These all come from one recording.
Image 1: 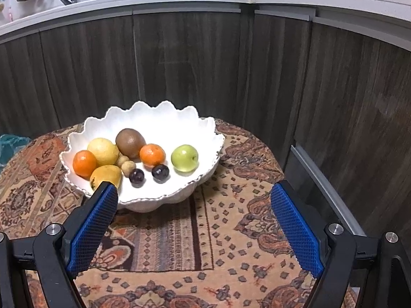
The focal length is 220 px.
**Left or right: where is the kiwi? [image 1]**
Left

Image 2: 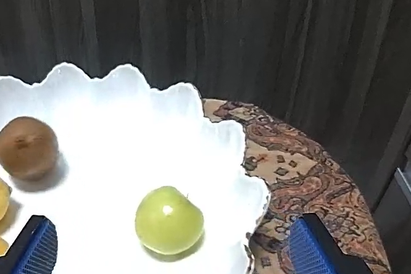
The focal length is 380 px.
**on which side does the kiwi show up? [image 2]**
Left

